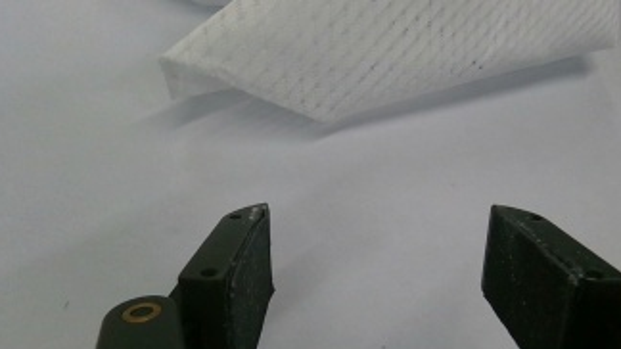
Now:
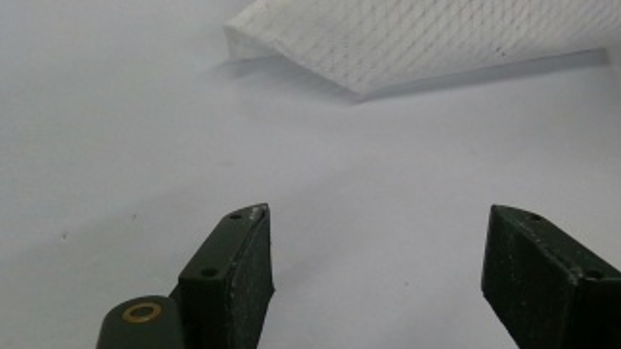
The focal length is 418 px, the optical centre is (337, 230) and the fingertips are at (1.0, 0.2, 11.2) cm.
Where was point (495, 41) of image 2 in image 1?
[470, 54]
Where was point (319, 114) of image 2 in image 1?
[278, 152]
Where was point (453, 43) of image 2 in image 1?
[422, 58]
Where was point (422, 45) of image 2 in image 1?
[388, 62]
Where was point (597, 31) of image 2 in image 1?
[580, 35]
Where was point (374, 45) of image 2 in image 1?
[333, 65]
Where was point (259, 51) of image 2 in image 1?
[203, 85]
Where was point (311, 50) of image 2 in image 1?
[260, 77]
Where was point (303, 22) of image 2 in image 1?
[249, 45]
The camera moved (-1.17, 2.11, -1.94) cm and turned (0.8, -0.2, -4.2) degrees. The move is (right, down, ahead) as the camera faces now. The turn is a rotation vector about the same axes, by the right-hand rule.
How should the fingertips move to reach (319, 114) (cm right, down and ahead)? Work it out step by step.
Match in image 1: (278, 152)
Lens distortion: small
Corrected for the turn = (278, 152) rotated by (-0.8, 0.2, 4.2) degrees = (285, 154)
Parallax in y = 154 - 114 = 40 px
Pixels from centre = 154 - 230 = -76 px
Depth = (focal length × move down - pixels from centre × move ahead) / parallax = (418 × 2.11 - (-76) × (-1.94)) / 40 = (881.98 - 147.44) / 40 = 734.54 / 40 = 18.4 cm
Right of the camera = (x - centre x) × depth / focal length = (319 - 337) × 18.4 / 418 = -0.8 cm
Down from the camera = (y - centre y) × depth / focal length = (114 - 230) × 18.4 / 418 = -5.1 cm
From the fingertips = (right, down, depth) - fingertips = (-0.8, -5.1, 18.4) - (1.0, 0.2, 11.2) = (-1.8, -5.3, 7.2) cm
Is that point where the fingertips would close? no
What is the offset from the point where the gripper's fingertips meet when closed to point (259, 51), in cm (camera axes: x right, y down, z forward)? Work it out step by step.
Match in image 1: (203, 85)
Lens distortion: small
Corrected for the turn = (203, 85) rotated by (-0.8, 0.2, 4.2) degrees = (216, 82)
Parallax in x = 216 - 259 = -43 px
Pixels from centre = 216 - 337 = -121 px
Depth = (focal length × move right - pixels from centre × move ahead) / parallax = (418 × (-1.17) - (-121) × (-1.94)) / (-43) = (-489.06 - 234.74) / (-43) = -723.8 / (-43) = 16.8 cm
Right of the camera = (x - centre x) × depth / focal length = (259 - 337) × 16.8 / 418 = -3.1 cm
Down from the camera = (y - centre y) × depth / focal length = (51 - 230) × 16.8 / 418 = -7.2 cm
From the fingertips = (right, down, depth) - fingertips = (-3.1, -7.2, 16.8) - (1.0, 0.2, 11.2) = (-4.1, -7.4, 5.6) cm
Is that point where the fingertips would close? no
